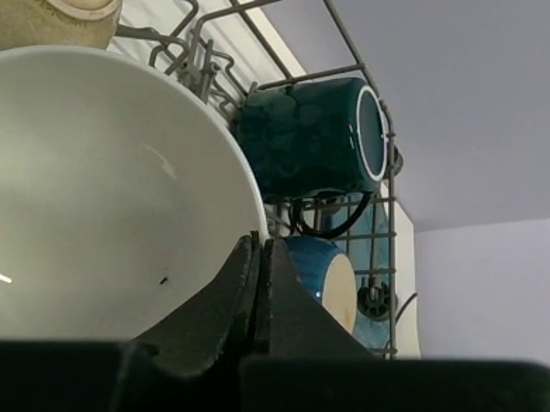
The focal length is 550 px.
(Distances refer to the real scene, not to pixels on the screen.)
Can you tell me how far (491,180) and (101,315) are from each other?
2.220 feet

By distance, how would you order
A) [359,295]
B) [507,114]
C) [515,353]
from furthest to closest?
1. [515,353]
2. [507,114]
3. [359,295]

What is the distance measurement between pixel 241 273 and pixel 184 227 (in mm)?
73

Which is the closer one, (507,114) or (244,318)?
(244,318)

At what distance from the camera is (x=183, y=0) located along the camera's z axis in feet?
1.173

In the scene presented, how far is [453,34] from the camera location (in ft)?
1.598

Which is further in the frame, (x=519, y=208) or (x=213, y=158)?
(x=519, y=208)

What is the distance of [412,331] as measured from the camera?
2.462 ft

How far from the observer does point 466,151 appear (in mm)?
682

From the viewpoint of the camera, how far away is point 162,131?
0.572 feet

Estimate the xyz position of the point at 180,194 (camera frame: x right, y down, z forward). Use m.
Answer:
(-0.031, -0.004, 0.182)

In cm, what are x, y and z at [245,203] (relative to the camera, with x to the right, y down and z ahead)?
(-0.9, -0.1, 17.3)

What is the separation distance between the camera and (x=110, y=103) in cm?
16.8

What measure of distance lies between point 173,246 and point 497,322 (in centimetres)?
77.1

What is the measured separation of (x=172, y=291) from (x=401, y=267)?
65.7 cm

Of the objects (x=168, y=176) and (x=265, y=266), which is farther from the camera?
(x=168, y=176)

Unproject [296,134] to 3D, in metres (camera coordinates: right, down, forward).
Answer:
(0.015, -0.049, 0.376)

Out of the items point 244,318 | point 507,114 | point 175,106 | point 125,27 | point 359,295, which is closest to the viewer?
point 244,318

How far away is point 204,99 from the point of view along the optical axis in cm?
35.6

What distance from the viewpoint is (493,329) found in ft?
2.750

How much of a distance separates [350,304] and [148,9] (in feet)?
0.756

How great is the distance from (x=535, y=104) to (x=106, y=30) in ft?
1.690

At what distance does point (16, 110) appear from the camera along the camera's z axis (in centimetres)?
15.7
